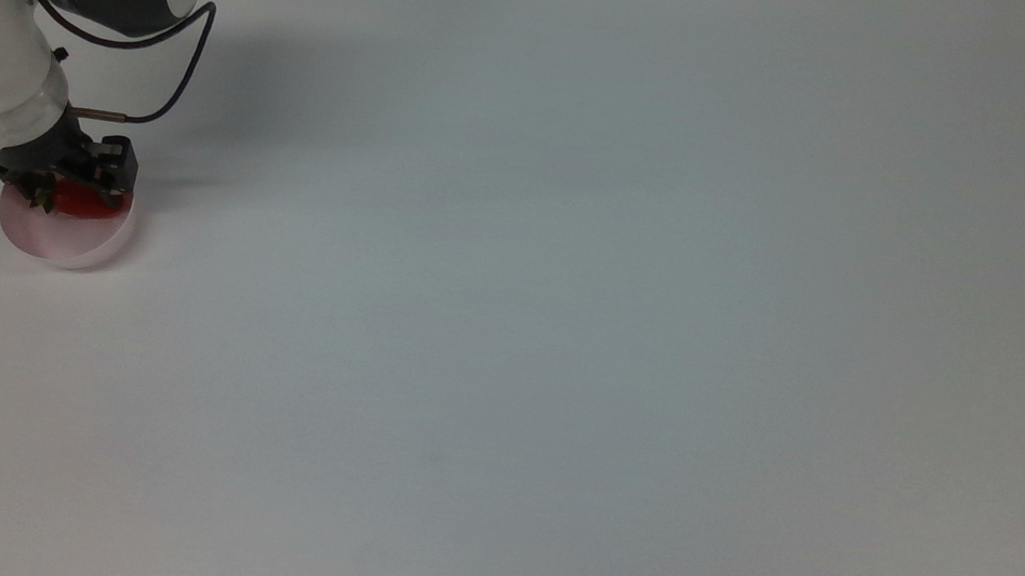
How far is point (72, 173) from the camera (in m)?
0.816
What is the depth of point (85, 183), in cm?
83.0
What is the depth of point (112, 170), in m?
0.815
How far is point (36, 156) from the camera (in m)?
0.750
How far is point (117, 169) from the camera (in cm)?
80.8
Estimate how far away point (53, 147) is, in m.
0.757
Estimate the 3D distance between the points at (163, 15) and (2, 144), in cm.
16.1
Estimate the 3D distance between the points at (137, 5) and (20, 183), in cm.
29.8
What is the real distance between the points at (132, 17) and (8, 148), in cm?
16.7
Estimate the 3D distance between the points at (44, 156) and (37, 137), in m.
0.022
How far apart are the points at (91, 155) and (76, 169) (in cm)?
2.3
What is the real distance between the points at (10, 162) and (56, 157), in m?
0.034
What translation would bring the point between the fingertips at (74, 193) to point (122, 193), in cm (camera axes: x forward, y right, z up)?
-0.6, 4.7, 0.0
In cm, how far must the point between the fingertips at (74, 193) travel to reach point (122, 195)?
4.8
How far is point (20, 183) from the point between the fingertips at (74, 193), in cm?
5.0
